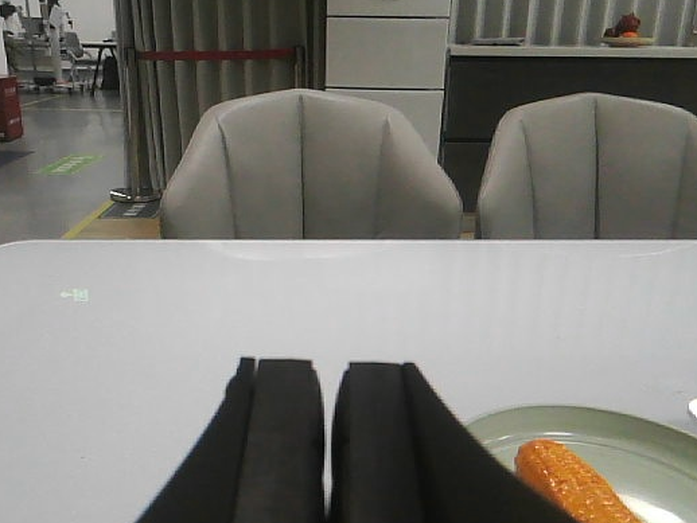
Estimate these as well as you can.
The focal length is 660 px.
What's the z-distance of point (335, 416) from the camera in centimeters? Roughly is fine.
11
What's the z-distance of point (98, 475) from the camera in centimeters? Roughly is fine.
41
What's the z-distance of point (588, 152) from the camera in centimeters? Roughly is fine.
119
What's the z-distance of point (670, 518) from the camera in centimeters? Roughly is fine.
38
